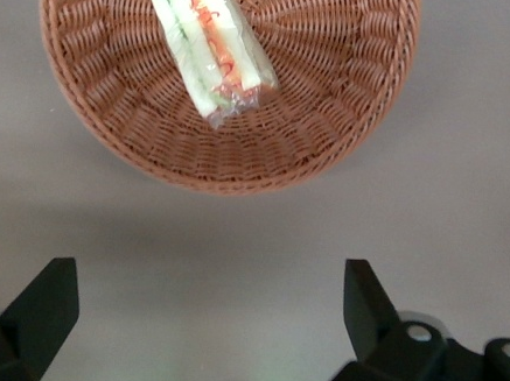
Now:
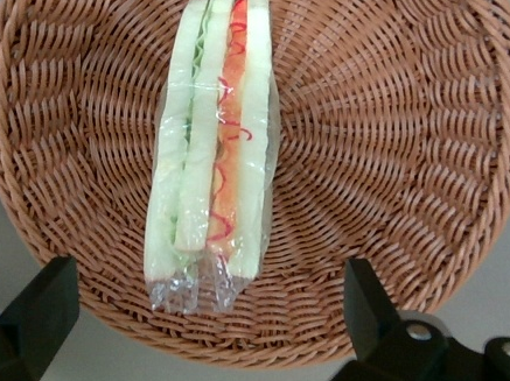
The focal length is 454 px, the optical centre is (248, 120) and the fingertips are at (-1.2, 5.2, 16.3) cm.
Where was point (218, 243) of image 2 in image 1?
[229, 75]
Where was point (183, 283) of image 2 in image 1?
[226, 109]
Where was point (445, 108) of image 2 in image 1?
out of view
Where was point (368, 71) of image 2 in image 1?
out of view
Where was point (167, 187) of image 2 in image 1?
[187, 66]
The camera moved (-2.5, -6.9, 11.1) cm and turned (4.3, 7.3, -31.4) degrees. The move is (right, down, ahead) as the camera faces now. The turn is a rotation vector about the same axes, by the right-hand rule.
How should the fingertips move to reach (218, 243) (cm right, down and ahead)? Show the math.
Match in image 1: (229, 75)
Lens distortion: small
With the camera's turn undone = (229, 75) rotated by (-4.3, -7.3, 31.4) degrees = (191, 88)
Parallax in y = 88 - 243 = -155 px
Pixels from centre = 88 - 120 = -32 px
Depth = (focal length * move down - pixels from centre * move ahead) / parallax = (454 * (-6.9) - (-32) * 11.1) / (-155) = (-3132.6 - (-355.2)) / (-155) = -2777.4 / (-155) = 17.9 cm
Right of the camera = (x - centre x) * depth / focal length = (218 - 248) * 17.9 / 454 = -1.2 cm
Down from the camera = (y - centre y) * depth / focal length = (243 - 120) * 17.9 / 454 = 4.8 cm
From the fingertips = (right, down, depth) - fingertips = (-1.2, 4.8, 17.9) - (-1.2, 5.2, 16.3) = (0.0, -0.4, 1.6) cm
If I closed now, would that point be between the fingertips? no
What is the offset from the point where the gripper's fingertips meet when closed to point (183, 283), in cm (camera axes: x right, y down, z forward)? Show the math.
Match in image 1: (226, 109)
Lens distortion: small
With the camera's turn undone = (226, 109) rotated by (-4.3, -7.3, 31.4) degrees = (170, 116)
Parallax in y = 116 - 283 = -167 px
Pixels from centre = 116 - 120 = -4 px
Depth = (focal length * move down - pixels from centre * move ahead) / parallax = (454 * (-6.9) - (-4) * 11.1) / (-167) = (-3132.6 - (-44.4)) / (-167) = -3088.2 / (-167) = 18.5 cm
Right of the camera = (x - centre x) * depth / focal length = (183 - 248) * 18.5 / 454 = -2.6 cm
Down from the camera = (y - centre y) * depth / focal length = (283 - 120) * 18.5 / 454 = 6.6 cm
From the fingertips = (right, down, depth) - fingertips = (-2.6, 6.6, 18.5) - (-1.2, 5.2, 16.3) = (-1.4, 1.4, 2.2) cm
If I closed now, would that point be between the fingertips? no
